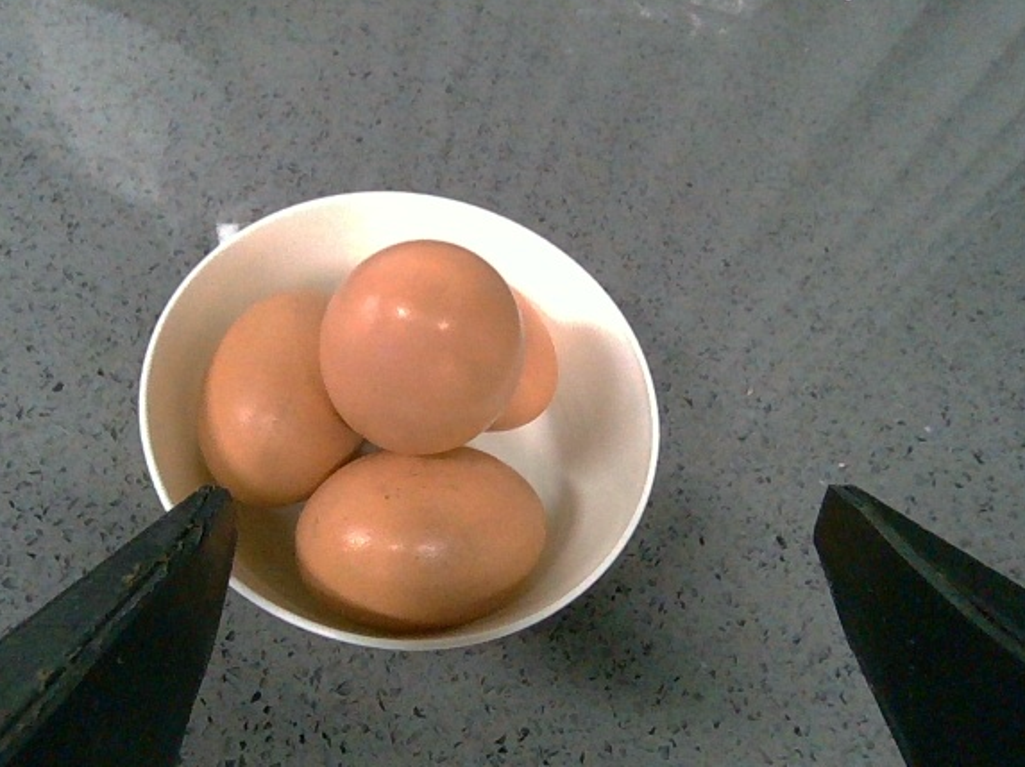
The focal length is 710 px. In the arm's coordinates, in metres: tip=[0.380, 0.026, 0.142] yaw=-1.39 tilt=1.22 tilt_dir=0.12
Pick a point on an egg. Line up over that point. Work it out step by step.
Egg: pixel (412, 542)
Going straight down, the gripper lands at: (455, 619)
Gap right in the picture ≈ -0.010 m
Gap up in the picture ≈ 0.014 m
Picture right, in the arm's axes = (cos(yaw), sin(yaw)) = (cos(-1.39), sin(-1.39)) = (0.180, -0.984)
Picture up, in the arm's axes = (-sin(yaw), cos(yaw)) = (0.984, 0.180)
Move = gap right × picture right + gap up × picture up = -0.010 × (0.180, -0.984) + 0.014 × (0.984, 0.180) = (0.012, 0.012) m
New position = tip + move = (0.380, 0.026) + (0.012, 0.012) = (0.392, 0.038) m
Length of the move = √(0.012² + 0.012²) = 0.017 m
Already lined up (within 0.02 m)? 0.017 < 0.02, so yes
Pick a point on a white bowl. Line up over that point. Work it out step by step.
White bowl: pixel (587, 455)
Going straight down, the gripper lands at: (455, 619)
Gap right in the picture ≈ 0.036 m
Gap up in the picture ≈ 0.048 m
Picture right, in the arm's axes = (cos(yaw), sin(yaw)) = (cos(-1.39), sin(-1.39)) = (0.180, -0.984)
Picture up, in the arm's axes = (-sin(yaw), cos(yaw)) = (0.984, 0.180)
Move = gap right × picture right + gap up × picture up = 0.036 × (0.180, -0.984) + 0.048 × (0.984, 0.180) = (0.054, -0.027) m
New position = tip + move = (0.380, 0.026) + (0.054, -0.027) = (0.434, -0.001) m
Length of the move = √(0.054² + (-0.027)²) = 0.060 m
Already lined up (within 0.02 m)? 0.060 ≥ 0.02, so no
